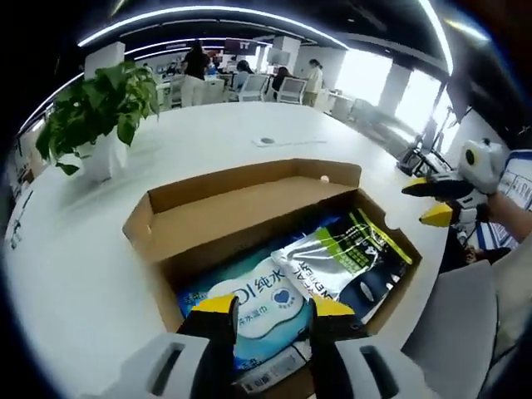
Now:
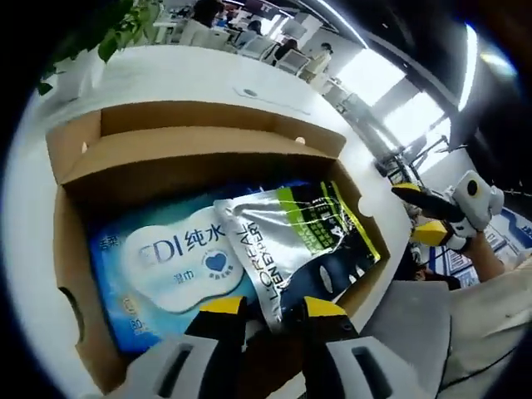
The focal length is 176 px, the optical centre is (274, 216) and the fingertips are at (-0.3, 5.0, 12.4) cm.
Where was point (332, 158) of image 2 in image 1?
[354, 188]
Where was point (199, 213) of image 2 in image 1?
[261, 264]
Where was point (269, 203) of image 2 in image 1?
[312, 244]
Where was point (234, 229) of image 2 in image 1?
[291, 270]
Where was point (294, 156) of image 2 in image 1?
[324, 201]
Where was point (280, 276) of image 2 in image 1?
[330, 296]
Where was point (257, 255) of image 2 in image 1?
[311, 285]
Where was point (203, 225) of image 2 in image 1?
[266, 272]
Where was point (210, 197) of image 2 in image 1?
[266, 250]
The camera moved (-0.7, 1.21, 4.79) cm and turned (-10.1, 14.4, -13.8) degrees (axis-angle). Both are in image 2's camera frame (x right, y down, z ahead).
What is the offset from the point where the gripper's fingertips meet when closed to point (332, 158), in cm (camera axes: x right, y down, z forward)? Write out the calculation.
In image 1: (354, 188)
Lens distortion: too large to triangulate
Depth ≈ 21.4 cm
Right of the camera ≈ 7.8 cm
Down from the camera ≈ -7.8 cm
Offset = (right, down, depth) - fingertips = (7.8, -7.8, 21.4) - (-0.3, 5.0, 12.4) = (8.1, -12.8, 9.0) cm
If I closed now, would that point be between the fingertips? no
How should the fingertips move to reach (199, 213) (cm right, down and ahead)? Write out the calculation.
In image 1: (261, 264)
Lens distortion: too large to triangulate
Depth ≈ 13.8 cm
Right of the camera ≈ -6.3 cm
Down from the camera ≈ -0.3 cm
Offset = (right, down, depth) - fingertips = (-6.3, -0.3, 13.8) - (-0.3, 5.0, 12.4) = (-6.0, -5.3, 1.4) cm
If I closed now, would that point be between the fingertips? no
